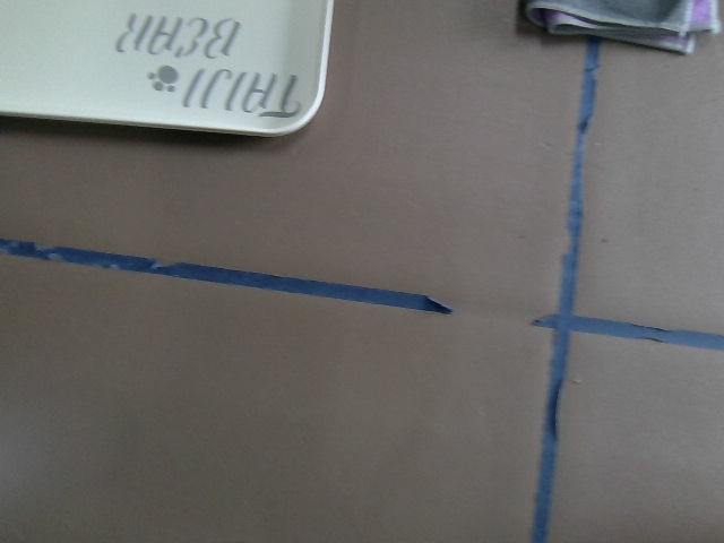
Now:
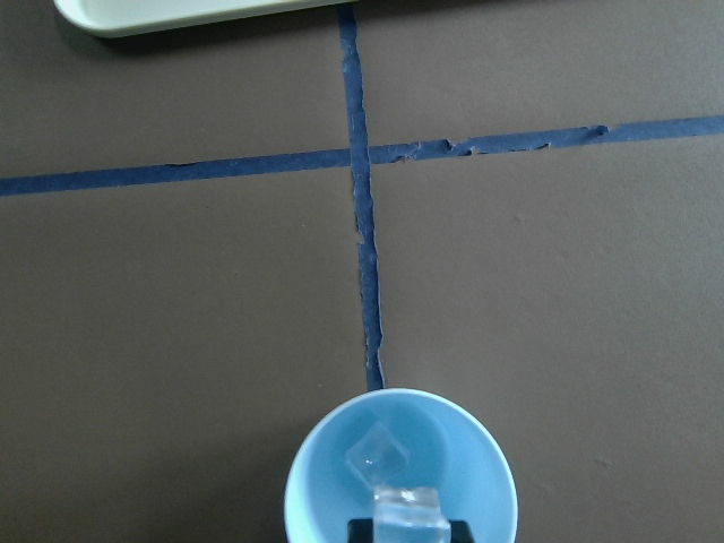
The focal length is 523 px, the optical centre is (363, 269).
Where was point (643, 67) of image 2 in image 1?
[205, 220]
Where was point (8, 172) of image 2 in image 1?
out of view
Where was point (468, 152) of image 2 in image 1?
[48, 258]
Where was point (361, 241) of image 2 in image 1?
out of view
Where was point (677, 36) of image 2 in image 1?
[240, 201]
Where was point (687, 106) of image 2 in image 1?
[228, 260]
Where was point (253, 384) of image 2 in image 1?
out of view
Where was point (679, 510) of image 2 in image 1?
out of view
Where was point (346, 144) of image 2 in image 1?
out of view
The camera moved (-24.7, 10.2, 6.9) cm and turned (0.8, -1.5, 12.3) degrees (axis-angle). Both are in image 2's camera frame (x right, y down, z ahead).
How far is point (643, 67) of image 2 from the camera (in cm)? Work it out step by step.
Same point in image 1: (205, 220)
Lens distortion: small
Without the rotation = (205, 220) rotated by (-0.8, 1.5, -12.3) degrees = (214, 261)
Shift in x = 214 − 643 = -429 px
Pixels from centre = 214 − 363 = -149 px
Depth = (focal length × move right − pixels from centre × move ahead) / shift = (523 × (-24.7) − (-149) × 6.9) / (-429) = (-12918.1 − (-1028.1)) / (-429) = -11890 / (-429) = 27.7 cm
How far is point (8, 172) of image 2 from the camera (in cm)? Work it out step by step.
Same point in image 1: out of view, so can't triangulate
Depth ≈ 28.4 cm
